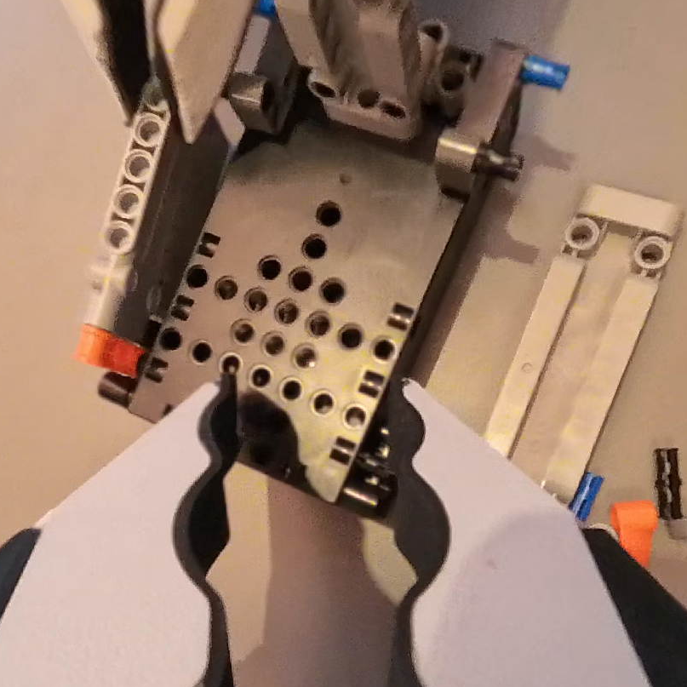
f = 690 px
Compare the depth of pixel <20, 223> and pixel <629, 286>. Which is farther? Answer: pixel <20, 223>
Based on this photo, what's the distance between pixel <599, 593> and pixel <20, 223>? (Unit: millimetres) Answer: 191 mm
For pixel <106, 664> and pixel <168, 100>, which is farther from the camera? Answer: pixel <168, 100>
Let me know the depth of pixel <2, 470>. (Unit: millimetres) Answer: 191 mm
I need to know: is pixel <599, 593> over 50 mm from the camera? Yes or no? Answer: yes
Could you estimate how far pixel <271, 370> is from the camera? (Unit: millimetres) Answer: 160 mm
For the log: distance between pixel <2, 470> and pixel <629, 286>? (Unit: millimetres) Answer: 173 mm
